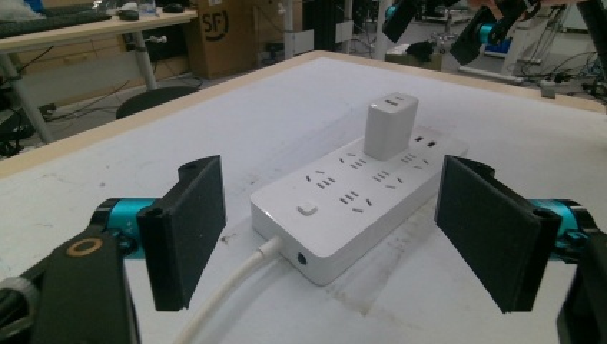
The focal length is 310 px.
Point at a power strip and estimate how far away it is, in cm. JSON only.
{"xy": [334, 207], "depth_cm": 23.5}
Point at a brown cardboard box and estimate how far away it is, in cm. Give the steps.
Location: (219, 32)
Endpoints: (186, 40), (253, 36)
Span in the image = √((253 - 186)² + (40 - 36)²) = 67 px
Actual span ≈ 57.0 cm
Distance from the camera = focal length × actual span / span in the image = 310 × 57.0 / 67 = 263.7 cm
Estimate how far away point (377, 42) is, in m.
2.315
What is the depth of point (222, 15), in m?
2.440
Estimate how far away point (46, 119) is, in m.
1.917
